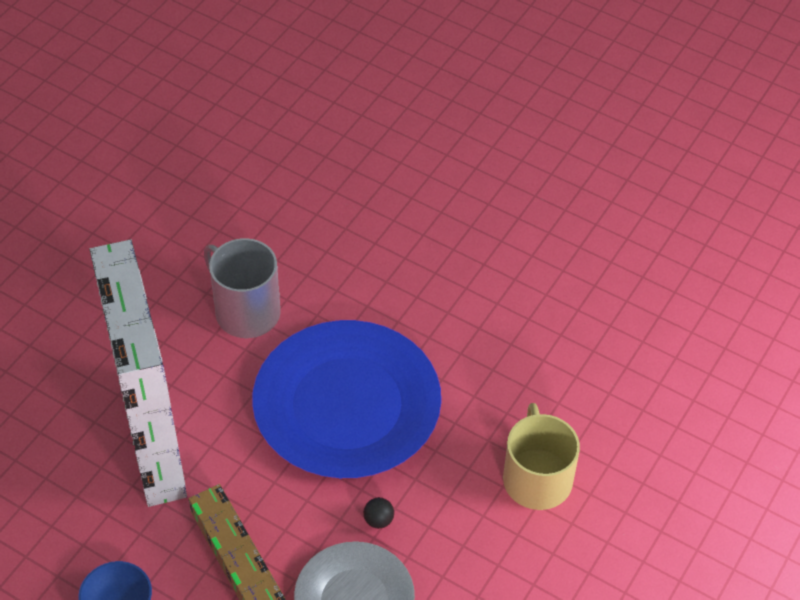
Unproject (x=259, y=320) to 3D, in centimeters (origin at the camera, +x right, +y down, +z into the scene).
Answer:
(-19.2, 2.8, 219.2)

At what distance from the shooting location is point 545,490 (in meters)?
2.024

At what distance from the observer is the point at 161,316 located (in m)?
2.238

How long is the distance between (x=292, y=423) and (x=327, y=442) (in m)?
0.055

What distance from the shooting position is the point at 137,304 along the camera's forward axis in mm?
1873

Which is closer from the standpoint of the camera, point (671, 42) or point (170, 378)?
point (170, 378)

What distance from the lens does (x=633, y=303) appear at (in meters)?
2.265

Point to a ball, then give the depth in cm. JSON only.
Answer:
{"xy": [378, 512], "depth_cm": 201.5}

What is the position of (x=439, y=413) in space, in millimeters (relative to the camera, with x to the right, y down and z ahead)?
(52, 151, 2126)

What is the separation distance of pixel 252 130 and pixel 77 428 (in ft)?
1.890

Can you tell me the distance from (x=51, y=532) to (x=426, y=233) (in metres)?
0.690

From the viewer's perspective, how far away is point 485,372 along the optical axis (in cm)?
219.0

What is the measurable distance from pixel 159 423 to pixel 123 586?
0.226m

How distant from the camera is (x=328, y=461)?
2.087 meters

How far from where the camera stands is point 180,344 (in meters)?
2.210

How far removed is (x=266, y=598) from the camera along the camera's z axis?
6.369ft

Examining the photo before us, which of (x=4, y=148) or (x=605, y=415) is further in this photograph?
(x=4, y=148)

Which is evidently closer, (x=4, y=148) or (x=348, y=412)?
(x=348, y=412)
